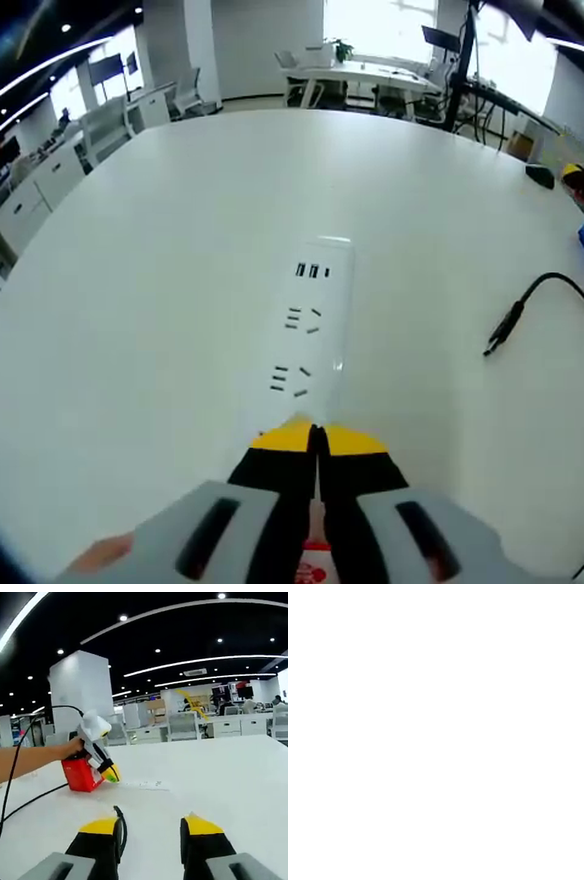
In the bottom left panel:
the red box near (78, 775) depth estimate = 41.6 centimeters.
deeper object, the power strip near (144, 785) vs the spot at pixel (184, 801) = The power strip near (144, 785).
the spot at pixel (238, 734) depth value = 191.3 centimeters.
the red box near (78, 775)–the power strip near (144, 785) distance = 18.8 centimeters.
distance camera to the spot at pixel (27, 713) = 486.3 centimeters.
the spot at pixel (96, 797) depth from viewpoint = 38.6 centimeters.
estimated depth of the spot at pixel (101, 743) = 45.2 centimeters.
